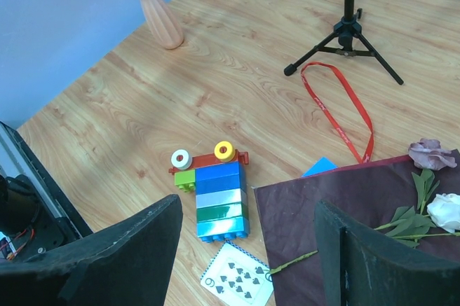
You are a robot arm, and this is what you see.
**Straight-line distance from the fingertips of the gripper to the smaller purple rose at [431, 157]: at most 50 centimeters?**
Yes

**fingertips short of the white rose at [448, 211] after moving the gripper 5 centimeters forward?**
Yes

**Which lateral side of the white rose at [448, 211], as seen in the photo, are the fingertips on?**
Left

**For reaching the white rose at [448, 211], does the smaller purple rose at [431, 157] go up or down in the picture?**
Down

